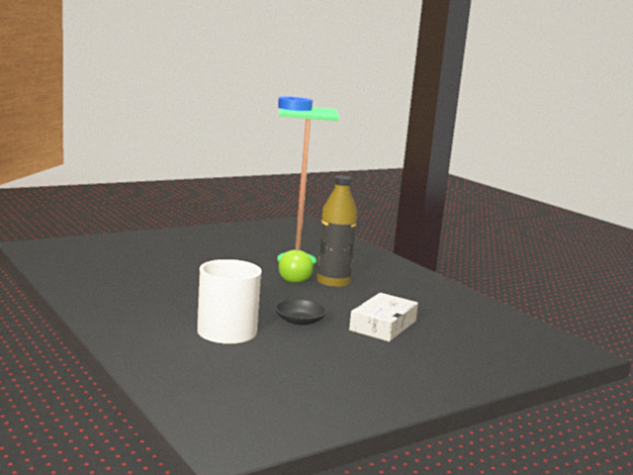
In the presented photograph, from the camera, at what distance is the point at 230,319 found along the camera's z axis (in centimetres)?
116.3

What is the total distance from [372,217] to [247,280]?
14.676 ft

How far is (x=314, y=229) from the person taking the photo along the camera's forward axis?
1.82 meters

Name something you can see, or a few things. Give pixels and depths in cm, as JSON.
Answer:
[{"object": "bowl", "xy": [301, 311], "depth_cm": 130.6}, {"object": "mug", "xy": [228, 301], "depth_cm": 115.4}]

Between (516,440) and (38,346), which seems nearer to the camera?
(516,440)

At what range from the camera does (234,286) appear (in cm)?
115.0

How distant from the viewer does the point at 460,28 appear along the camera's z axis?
4.10 m

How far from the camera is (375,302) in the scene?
129.6 centimetres

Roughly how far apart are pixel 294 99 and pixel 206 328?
0.53 meters

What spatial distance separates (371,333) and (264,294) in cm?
23.2

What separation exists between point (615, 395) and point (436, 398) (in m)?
2.37

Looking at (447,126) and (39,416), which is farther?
(447,126)

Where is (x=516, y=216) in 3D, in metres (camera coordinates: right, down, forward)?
(1.512, -0.161, 5.999)

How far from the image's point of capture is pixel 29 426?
2.57 metres

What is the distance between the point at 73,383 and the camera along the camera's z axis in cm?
286.8

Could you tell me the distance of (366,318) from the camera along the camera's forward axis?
1240 mm

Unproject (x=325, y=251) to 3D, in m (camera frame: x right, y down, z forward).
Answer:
(0.017, 0.026, 1.444)
